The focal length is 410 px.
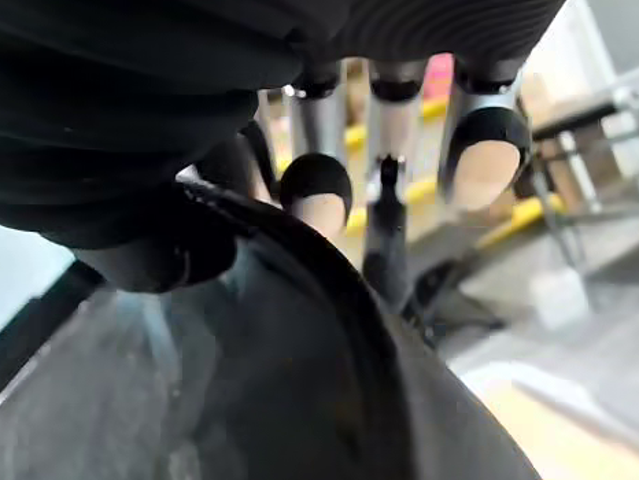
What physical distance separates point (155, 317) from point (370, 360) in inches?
2.09

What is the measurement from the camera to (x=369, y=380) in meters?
0.07

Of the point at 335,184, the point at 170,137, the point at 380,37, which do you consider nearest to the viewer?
the point at 170,137

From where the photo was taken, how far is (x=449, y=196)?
12.4 centimetres

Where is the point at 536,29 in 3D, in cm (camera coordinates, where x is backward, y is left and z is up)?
(-8.5, -4.6, 4.4)

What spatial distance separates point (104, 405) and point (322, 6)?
10.0cm

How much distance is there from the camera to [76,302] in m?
0.13

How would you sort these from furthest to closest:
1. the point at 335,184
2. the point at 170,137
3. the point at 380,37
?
1. the point at 335,184
2. the point at 380,37
3. the point at 170,137

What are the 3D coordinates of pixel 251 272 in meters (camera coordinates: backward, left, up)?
(-0.087, 0.014, -0.007)

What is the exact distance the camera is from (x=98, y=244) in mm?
73

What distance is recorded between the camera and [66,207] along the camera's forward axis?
65mm

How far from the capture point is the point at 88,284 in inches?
5.03

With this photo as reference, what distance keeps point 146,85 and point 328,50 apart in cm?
4.8

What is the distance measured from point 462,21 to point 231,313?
0.07 meters

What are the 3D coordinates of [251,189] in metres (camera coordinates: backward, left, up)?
(-0.119, 0.020, 0.015)

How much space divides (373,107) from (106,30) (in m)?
0.10

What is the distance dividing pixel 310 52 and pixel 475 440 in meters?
0.08

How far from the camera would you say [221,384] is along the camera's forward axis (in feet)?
0.27

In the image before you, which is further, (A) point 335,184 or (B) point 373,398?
(A) point 335,184

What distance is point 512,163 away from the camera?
0.11 metres

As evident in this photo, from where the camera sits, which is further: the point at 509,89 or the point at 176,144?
the point at 509,89

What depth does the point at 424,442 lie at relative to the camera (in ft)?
0.22
